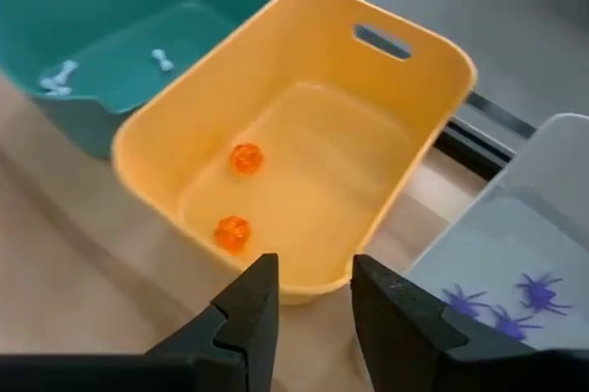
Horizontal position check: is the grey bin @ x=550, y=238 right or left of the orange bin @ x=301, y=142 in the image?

right

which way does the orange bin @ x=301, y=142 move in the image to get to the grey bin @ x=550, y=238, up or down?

down

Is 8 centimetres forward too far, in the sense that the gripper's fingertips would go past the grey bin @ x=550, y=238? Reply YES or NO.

NO

